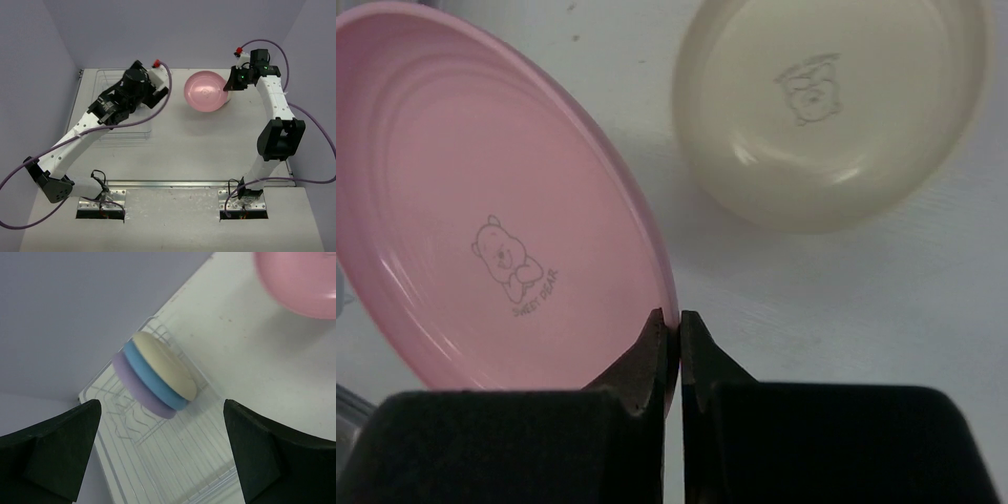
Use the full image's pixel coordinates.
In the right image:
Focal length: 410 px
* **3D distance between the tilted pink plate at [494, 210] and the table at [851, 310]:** 27.2 cm
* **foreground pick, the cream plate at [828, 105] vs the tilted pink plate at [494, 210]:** The tilted pink plate
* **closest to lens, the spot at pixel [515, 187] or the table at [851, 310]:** The spot at pixel [515, 187]
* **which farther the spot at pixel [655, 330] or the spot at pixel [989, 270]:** The spot at pixel [989, 270]
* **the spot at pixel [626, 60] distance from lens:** 36.2 cm
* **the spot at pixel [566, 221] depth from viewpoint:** 16.2 cm
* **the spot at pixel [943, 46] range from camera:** 25.1 cm
